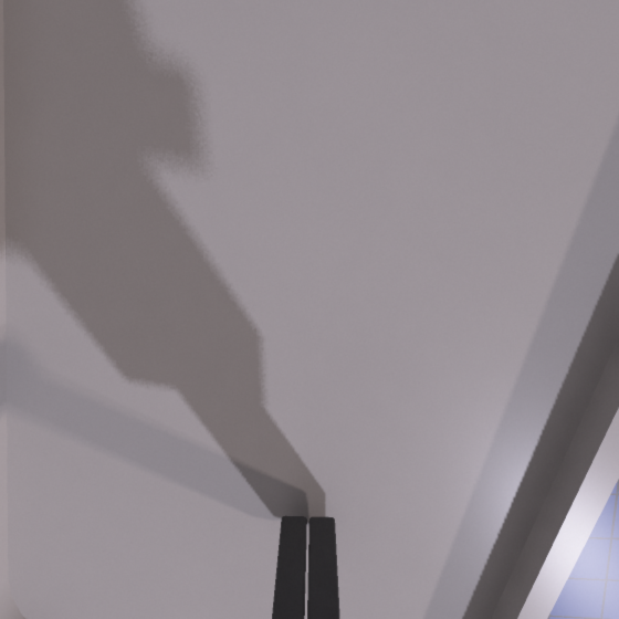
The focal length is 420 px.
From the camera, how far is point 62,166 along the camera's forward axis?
0.111 meters

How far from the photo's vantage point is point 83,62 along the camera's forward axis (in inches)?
4.07

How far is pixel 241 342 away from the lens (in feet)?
0.388

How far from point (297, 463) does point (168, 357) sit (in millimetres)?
50

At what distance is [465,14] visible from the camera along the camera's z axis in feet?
0.297

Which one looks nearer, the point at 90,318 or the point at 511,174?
the point at 511,174

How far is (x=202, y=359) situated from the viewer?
121mm

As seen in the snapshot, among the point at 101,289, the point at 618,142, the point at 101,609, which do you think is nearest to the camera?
the point at 618,142

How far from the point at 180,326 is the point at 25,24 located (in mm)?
84

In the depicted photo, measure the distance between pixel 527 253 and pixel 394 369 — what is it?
0.044 meters

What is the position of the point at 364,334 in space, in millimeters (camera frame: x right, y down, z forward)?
(15, 7, 113)

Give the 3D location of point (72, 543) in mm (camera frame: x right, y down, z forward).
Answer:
(-84, 83, 147)

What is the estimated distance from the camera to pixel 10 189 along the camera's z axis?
11.5cm

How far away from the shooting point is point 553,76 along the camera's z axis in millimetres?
92

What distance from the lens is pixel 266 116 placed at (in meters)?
0.101

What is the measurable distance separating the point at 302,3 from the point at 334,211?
0.046m

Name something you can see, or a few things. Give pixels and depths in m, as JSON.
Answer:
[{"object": "tray", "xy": [305, 301], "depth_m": 0.113}]

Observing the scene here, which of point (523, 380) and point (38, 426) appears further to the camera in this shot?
point (38, 426)
